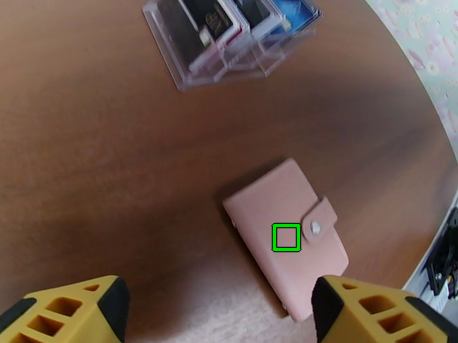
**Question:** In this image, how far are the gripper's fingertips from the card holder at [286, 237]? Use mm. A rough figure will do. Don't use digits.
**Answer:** one hundred one millimetres

